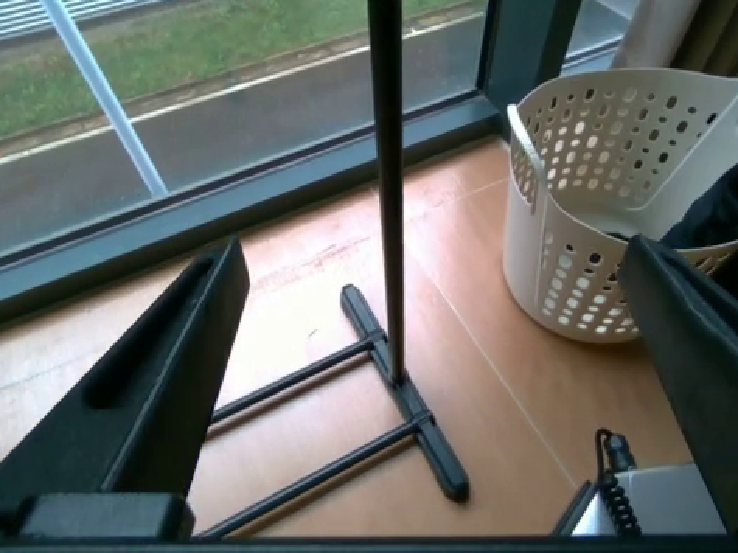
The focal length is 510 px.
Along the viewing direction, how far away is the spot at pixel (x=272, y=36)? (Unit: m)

Roughly 0.947 meters.

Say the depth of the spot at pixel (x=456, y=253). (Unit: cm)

It's about 105.3 centimeters away.

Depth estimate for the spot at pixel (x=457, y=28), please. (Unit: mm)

I'd estimate 1088 millimeters.

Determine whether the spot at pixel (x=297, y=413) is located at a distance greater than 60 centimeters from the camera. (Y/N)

Y

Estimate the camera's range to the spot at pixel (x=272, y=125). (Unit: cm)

Looks like 109.8 centimeters.

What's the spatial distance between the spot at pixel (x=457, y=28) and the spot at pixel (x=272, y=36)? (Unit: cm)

I'd say 40.6 centimeters.

